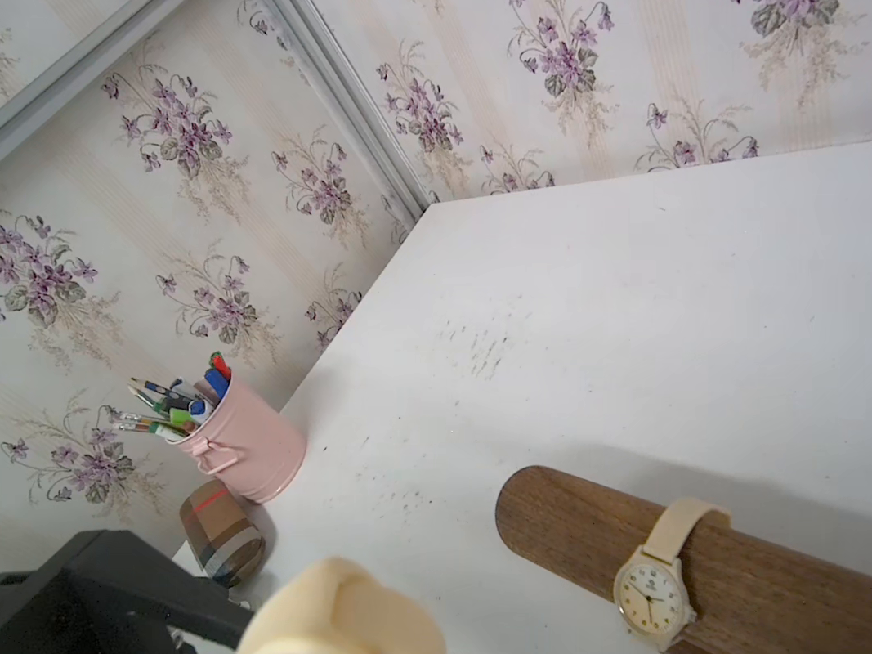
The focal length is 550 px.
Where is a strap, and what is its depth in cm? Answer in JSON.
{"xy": [673, 529], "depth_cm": 24.9}
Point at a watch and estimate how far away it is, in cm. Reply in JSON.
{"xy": [651, 593], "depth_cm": 24.3}
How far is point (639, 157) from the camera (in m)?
0.614
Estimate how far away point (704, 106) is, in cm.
53.8
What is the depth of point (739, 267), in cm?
44.4
